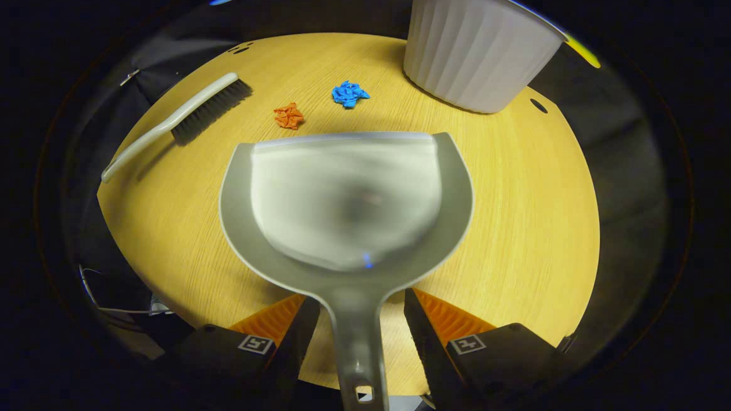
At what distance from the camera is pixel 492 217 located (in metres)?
0.186

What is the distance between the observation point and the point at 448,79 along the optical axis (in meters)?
0.192

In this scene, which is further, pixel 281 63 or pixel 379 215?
pixel 281 63

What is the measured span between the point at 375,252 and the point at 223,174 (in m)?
0.188

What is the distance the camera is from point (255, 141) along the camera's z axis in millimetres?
197

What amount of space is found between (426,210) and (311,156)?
11.7 cm

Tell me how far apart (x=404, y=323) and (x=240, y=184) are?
19.9 cm

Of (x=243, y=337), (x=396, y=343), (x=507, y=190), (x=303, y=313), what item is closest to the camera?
(x=243, y=337)

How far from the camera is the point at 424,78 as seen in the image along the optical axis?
8.49 inches

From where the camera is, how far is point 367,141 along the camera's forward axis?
17.4cm

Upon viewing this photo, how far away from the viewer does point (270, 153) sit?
17.1 centimetres

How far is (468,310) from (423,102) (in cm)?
29.0

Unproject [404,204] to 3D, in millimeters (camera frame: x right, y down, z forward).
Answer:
(33, -1, 170)

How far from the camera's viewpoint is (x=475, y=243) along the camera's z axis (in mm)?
176

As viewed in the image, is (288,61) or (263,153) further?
(288,61)

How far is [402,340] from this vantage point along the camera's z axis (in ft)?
0.462

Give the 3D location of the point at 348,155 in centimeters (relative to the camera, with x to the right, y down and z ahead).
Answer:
(-1.6, -5.1, 17.7)
